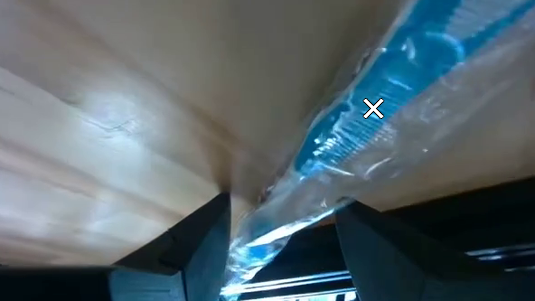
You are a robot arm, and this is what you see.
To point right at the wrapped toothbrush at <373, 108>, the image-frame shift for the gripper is up.
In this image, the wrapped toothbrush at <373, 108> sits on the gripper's right.
